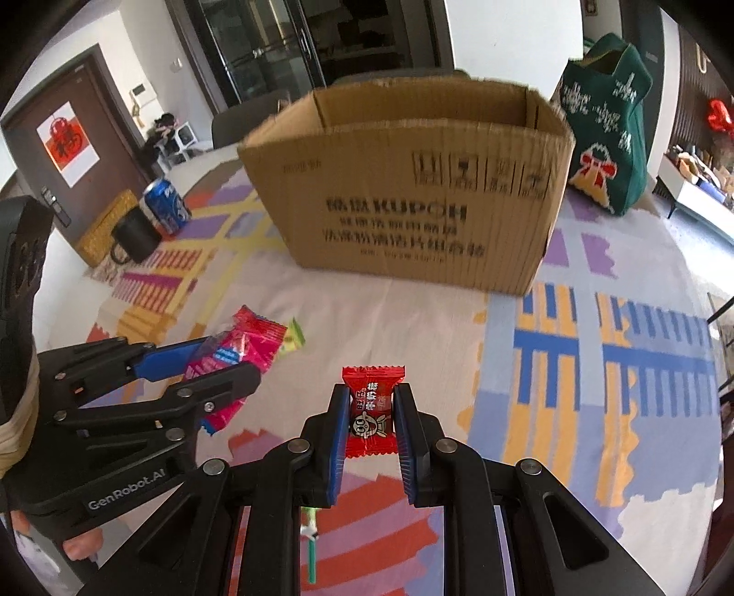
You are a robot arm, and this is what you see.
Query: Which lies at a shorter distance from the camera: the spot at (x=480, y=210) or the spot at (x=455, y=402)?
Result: spot at (x=480, y=210)
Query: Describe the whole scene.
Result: Black robotic grippers reach over a table covered with a colourful patterned cloth, and one holds a small red packet while another holds a pink one. A large cardboard box stands on the table with a dark green bag, a blue can and a black mug nearby. Behind the table is a room with a brown door and a glass-panelled doorway.
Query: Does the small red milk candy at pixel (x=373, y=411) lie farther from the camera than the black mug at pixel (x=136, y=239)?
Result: no
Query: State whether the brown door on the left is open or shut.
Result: Shut
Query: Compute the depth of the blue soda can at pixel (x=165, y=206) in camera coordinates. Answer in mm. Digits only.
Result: 387
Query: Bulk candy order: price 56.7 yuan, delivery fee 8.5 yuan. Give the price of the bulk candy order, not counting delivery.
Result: The bulk candy order is priced at 56.7 yuan.
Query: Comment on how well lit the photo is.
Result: The scene is well lit, with objects on the table easy to see.
